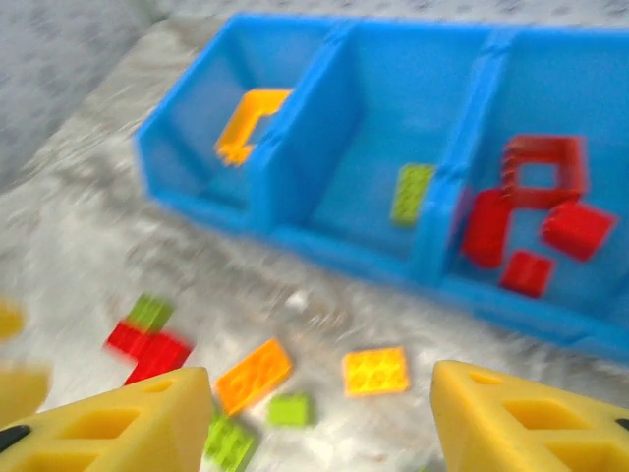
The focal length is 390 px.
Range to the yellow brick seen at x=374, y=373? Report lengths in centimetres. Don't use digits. thirty-one centimetres
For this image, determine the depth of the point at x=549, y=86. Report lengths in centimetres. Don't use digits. thirty-five centimetres
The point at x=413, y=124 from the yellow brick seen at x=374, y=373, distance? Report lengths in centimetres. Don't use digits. twenty-eight centimetres
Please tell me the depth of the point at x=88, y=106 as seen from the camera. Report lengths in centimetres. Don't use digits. sixty-four centimetres
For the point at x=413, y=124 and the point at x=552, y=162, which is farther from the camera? the point at x=413, y=124
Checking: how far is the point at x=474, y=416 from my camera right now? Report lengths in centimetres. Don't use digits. seven centimetres
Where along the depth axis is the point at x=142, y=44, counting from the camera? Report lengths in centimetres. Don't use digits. seventy centimetres
